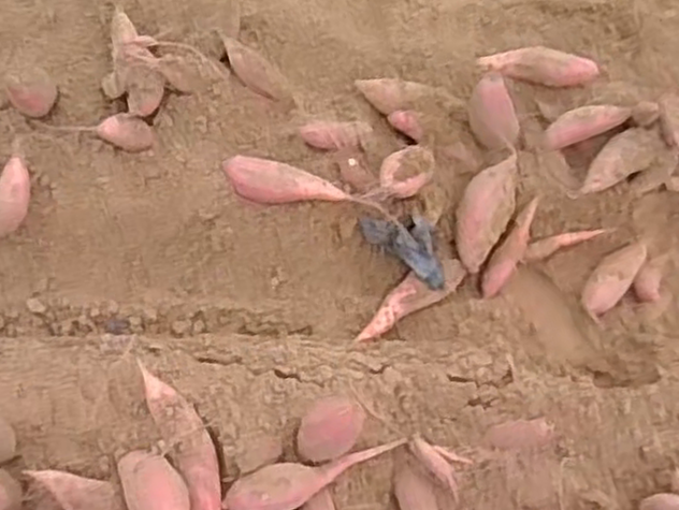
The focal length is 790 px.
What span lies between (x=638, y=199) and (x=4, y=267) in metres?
1.172

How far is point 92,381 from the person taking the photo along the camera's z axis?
121.7cm

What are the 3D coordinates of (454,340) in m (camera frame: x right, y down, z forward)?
(0.198, 0.148, 1.395)

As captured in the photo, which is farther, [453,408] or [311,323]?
[311,323]

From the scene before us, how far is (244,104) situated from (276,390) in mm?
557

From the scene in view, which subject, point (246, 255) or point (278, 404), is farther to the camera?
point (246, 255)

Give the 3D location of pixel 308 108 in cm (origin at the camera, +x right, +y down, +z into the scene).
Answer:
(-6.1, -27.9, 149.0)

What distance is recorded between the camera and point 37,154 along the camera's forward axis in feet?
4.503

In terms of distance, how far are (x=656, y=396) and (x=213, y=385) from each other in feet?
2.333

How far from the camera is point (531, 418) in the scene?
126.1cm

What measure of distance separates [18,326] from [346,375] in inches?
23.01

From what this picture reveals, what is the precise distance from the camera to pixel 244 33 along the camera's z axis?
1497 mm

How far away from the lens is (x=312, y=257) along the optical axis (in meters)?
1.441

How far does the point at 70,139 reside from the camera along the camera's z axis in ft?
4.637

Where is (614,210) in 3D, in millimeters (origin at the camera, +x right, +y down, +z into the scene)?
(512, -84, 1516)

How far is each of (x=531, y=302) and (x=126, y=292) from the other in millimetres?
737

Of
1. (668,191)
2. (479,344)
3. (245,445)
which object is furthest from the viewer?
(668,191)

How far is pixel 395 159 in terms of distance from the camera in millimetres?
1407

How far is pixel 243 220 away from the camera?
4.675 ft

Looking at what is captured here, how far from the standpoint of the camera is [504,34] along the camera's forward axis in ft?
5.334

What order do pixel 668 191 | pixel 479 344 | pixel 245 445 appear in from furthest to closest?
pixel 668 191, pixel 479 344, pixel 245 445

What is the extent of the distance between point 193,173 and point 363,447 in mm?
568
